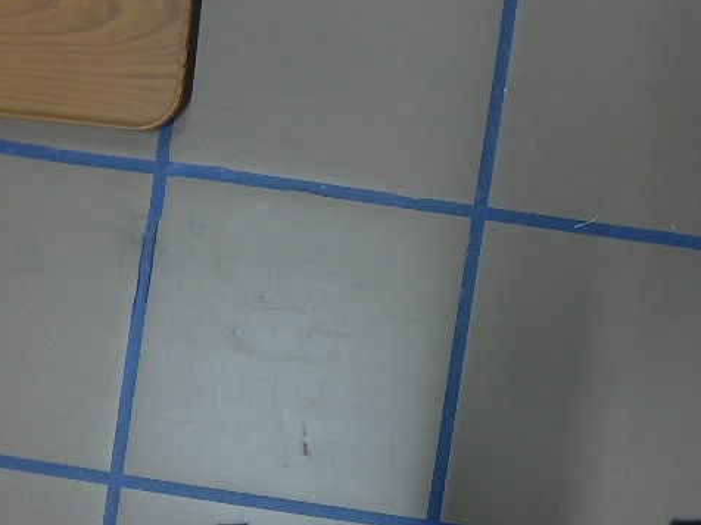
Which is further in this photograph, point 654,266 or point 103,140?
point 103,140

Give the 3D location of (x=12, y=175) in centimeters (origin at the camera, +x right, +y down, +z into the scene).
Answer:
(-25.5, -6.5, 54.0)

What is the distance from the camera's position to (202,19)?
530mm

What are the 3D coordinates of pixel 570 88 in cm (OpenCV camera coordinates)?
(16.4, -13.0, 50.2)

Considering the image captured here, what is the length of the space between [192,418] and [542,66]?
0.373m

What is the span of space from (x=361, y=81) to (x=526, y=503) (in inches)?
13.39

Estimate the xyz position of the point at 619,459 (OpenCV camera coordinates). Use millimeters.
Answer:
(200, 147, 490)

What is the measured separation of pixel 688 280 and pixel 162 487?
424mm

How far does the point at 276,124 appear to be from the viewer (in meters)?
0.522

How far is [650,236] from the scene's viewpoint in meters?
0.493

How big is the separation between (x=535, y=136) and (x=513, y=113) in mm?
23

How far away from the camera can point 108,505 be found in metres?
0.524

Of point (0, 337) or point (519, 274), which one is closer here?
point (519, 274)

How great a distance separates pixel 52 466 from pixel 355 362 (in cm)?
24.4

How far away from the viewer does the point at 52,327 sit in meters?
0.533

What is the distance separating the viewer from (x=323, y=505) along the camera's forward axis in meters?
0.509

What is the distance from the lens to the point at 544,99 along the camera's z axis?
0.504 m

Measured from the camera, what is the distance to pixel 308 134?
1.705 ft

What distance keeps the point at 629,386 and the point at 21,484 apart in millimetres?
466

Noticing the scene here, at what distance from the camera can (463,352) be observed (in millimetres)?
503
